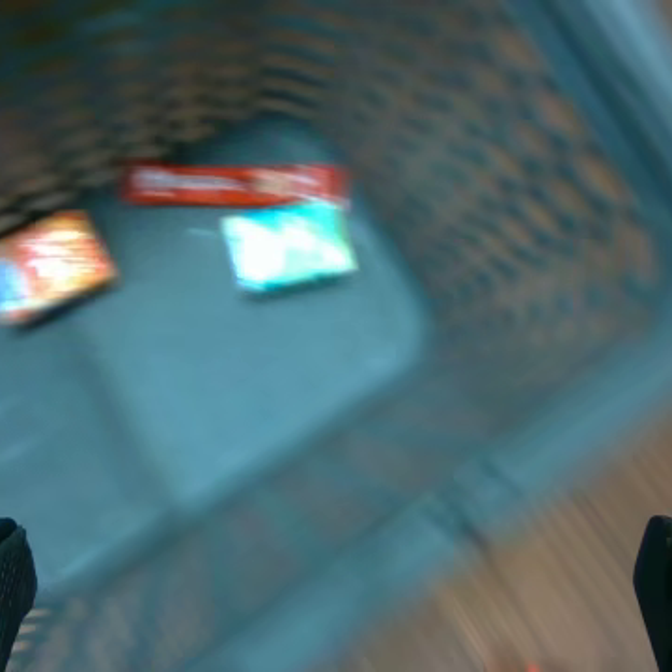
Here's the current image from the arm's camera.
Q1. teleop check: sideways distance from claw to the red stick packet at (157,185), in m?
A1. 0.12 m left

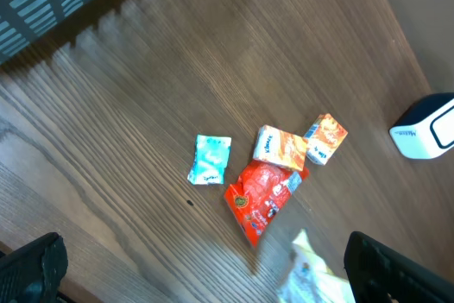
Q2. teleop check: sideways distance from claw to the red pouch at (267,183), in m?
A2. 0.09 m right

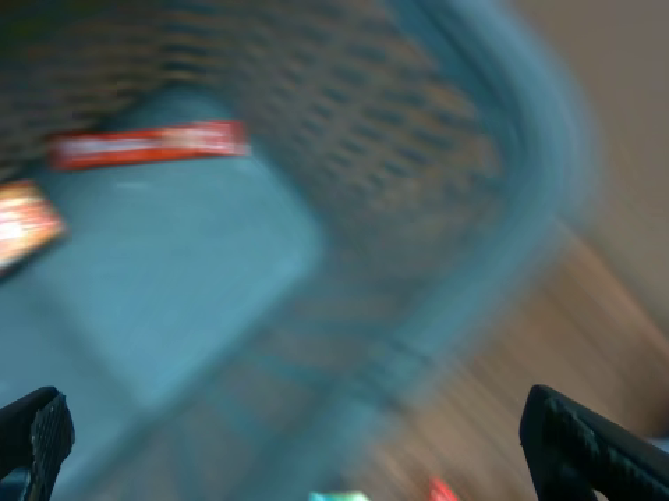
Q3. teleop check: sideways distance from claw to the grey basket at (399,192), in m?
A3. 0.07 m right

